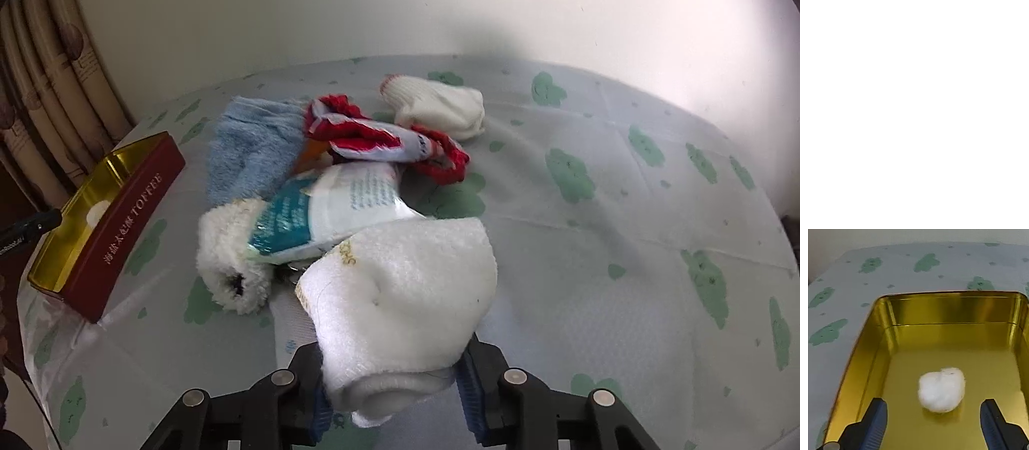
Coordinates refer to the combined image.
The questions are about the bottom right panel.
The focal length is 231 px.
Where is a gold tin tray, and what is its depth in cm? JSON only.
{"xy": [862, 368], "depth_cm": 22.0}
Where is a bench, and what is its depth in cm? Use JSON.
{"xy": [974, 263], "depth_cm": 40.0}
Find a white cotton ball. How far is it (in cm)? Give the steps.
Location: (941, 390)
Edge pixels: (917, 397), (965, 385)
Size in pixels = sqrt((965 - 917)^2 + (397 - 385)^2) = 49 px
Actual size: about 4.2 cm
Depth = focal length * actual size / size in pixels = 231 * 4.2 / 49 = 19.8 cm
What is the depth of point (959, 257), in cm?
42.1
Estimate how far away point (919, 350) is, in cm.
27.1
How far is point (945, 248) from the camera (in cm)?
45.7
